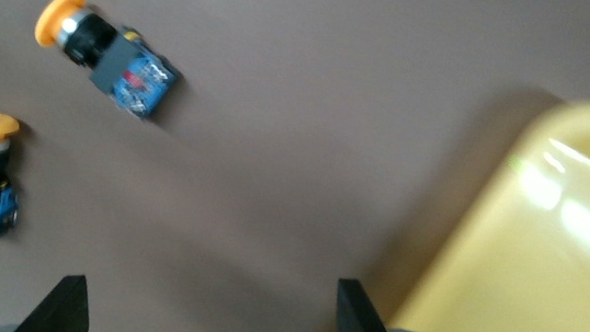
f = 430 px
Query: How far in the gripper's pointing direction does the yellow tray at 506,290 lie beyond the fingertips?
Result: 10.3 centimetres
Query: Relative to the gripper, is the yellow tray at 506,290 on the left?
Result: No
